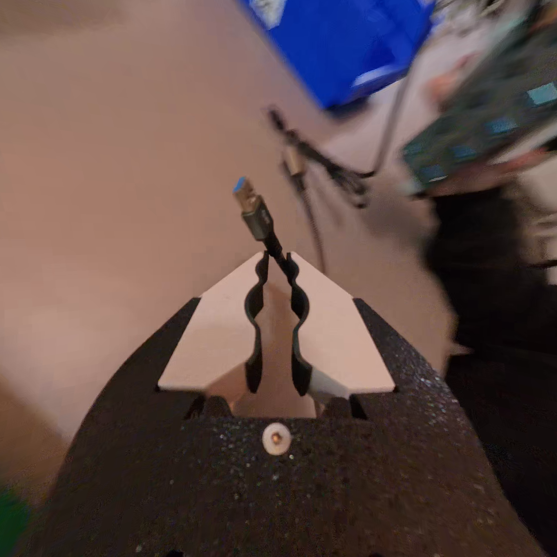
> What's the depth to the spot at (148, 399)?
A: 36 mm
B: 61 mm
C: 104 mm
B
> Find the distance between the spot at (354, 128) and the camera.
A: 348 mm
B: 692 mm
A
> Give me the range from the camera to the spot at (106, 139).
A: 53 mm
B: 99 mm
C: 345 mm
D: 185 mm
D
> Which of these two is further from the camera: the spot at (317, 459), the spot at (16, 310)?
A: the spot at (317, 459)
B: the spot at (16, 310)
B
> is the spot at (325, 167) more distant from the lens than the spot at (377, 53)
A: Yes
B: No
B
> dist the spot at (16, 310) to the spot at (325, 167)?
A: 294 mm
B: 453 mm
A
